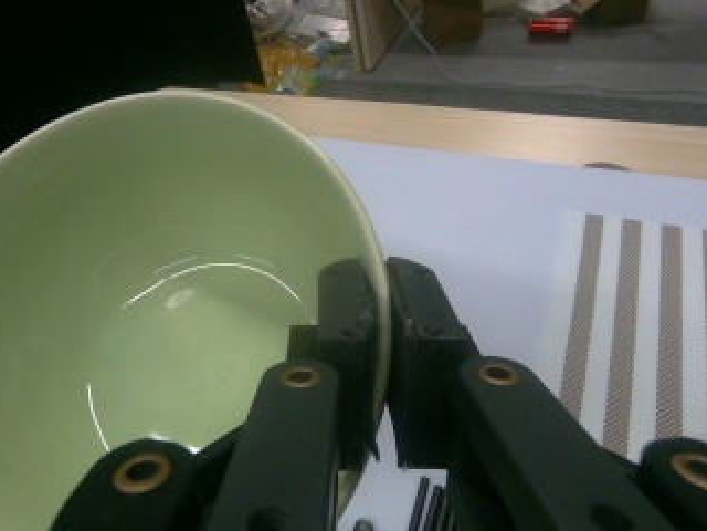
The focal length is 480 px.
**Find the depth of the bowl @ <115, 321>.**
16.8 cm

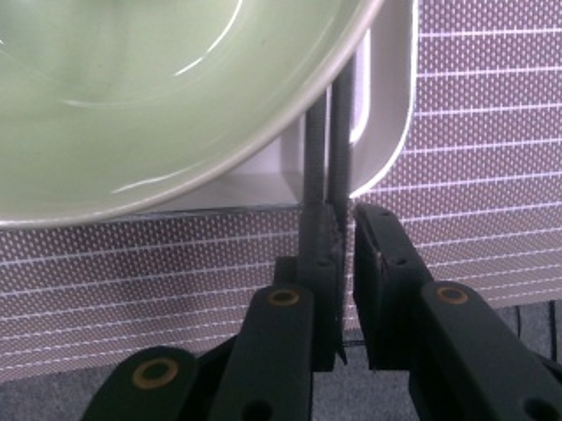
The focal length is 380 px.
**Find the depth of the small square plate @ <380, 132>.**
11.9 cm

